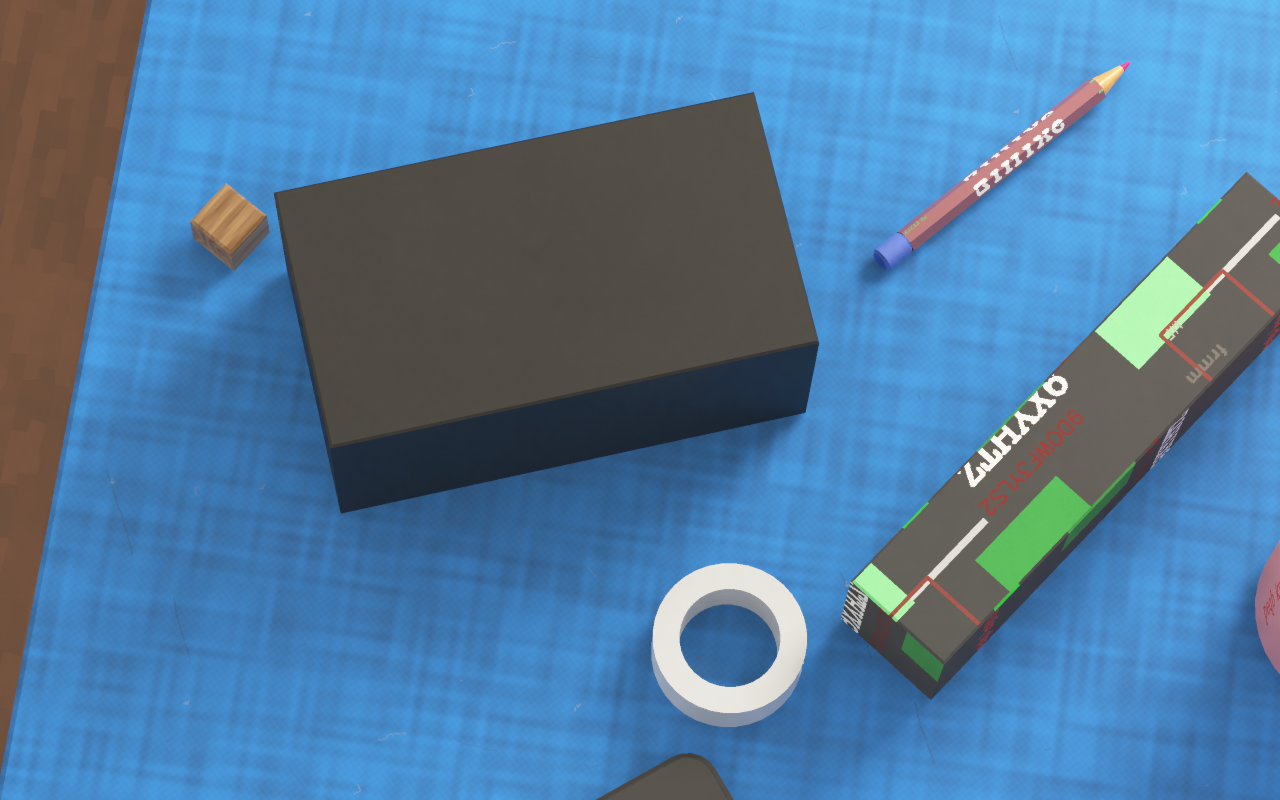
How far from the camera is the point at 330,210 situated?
1.318m

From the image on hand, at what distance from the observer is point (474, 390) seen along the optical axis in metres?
1.301

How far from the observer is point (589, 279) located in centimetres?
131.3

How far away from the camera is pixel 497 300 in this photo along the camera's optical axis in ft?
4.298

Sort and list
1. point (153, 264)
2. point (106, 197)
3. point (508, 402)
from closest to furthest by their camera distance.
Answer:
point (508, 402), point (153, 264), point (106, 197)

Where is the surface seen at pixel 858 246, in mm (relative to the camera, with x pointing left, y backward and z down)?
(-72, -1396, -51)

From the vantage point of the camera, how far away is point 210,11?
1.416m

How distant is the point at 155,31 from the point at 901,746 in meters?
0.345

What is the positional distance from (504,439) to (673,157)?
0.339 feet

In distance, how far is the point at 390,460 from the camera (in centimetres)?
132.1

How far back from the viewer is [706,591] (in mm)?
1339

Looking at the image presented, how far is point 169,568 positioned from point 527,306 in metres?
0.150

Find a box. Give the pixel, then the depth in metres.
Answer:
[1075, 445], 1.327 metres

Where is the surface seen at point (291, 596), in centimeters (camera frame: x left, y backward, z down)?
(11.2, -135.5, 6.3)

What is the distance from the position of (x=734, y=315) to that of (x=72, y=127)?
102.7cm

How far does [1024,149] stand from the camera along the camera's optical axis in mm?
1399

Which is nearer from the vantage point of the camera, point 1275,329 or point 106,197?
point 1275,329

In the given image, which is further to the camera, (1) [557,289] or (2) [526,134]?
(2) [526,134]
